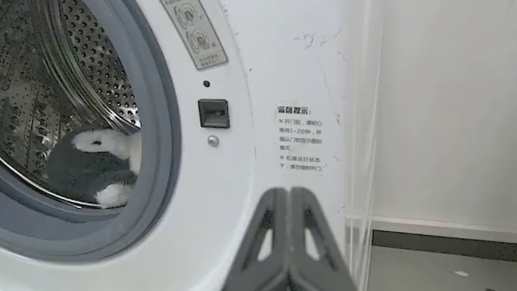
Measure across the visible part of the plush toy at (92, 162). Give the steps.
True span: about 9.2 cm
Edges: (88, 201), (97, 130)
Span in pixels = sqrt((97 - 88)^2 + (201 - 130)^2) = 72 px
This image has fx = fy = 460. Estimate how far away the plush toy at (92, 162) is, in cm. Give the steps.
Depth = focal length * true span / span in pixels = 460 * 9.2 / 72 = 58.8 cm
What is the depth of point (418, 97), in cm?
79.0
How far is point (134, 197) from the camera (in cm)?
38.9
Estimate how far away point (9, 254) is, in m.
0.481
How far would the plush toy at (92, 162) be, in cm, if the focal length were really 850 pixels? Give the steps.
Depth = focal length * true span / span in pixels = 850 * 9.2 / 72 = 108.6 cm
